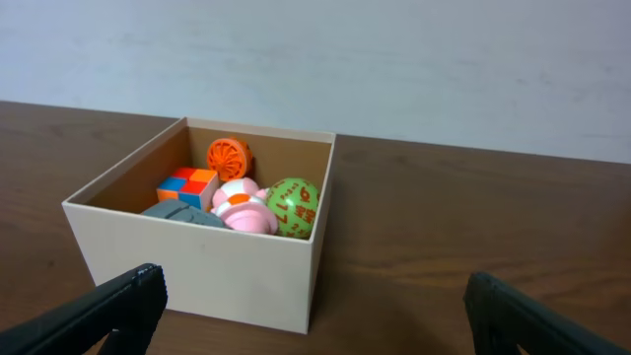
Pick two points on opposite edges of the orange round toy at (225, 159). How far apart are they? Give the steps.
Physical size ≈ 5.2 cm
Edge pixels: (207, 159), (251, 159)
Size in the image = 251 - 207 = 44 px
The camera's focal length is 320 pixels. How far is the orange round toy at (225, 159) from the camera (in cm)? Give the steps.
Depth = focal length · physical size / size in the image = 320 · 5.2 / 44 = 37.8 cm
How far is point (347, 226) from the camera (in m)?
0.38
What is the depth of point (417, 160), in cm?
53.9
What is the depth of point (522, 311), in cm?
7.0
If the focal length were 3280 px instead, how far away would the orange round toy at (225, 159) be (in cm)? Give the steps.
Depth = focal length · physical size / size in the image = 3280 · 5.2 / 44 = 387.6 cm
